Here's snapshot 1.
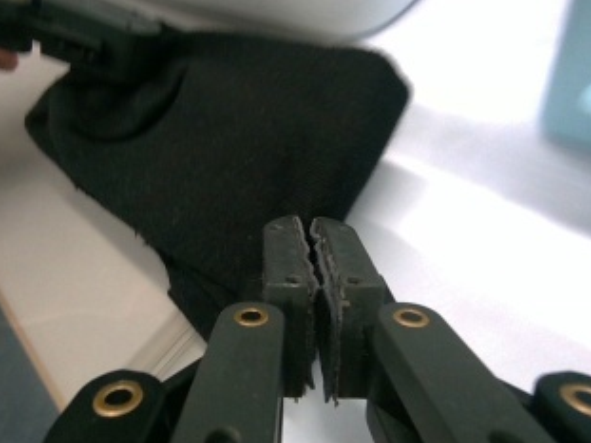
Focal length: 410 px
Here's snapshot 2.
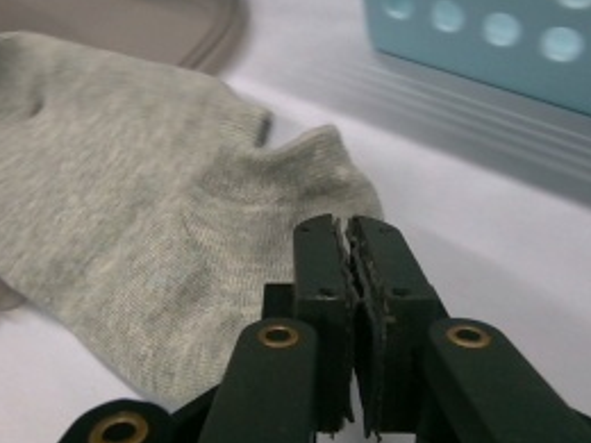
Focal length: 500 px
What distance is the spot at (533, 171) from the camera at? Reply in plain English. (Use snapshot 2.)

It's about 5.1 in away.

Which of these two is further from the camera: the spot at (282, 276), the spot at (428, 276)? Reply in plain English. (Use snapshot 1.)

The spot at (428, 276) is further.

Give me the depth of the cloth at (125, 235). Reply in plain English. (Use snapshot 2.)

About 5.1 in.

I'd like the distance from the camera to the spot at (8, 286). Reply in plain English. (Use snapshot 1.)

It's about 5.9 in away.

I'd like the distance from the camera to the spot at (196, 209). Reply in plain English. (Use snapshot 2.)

Approximately 5.0 in.

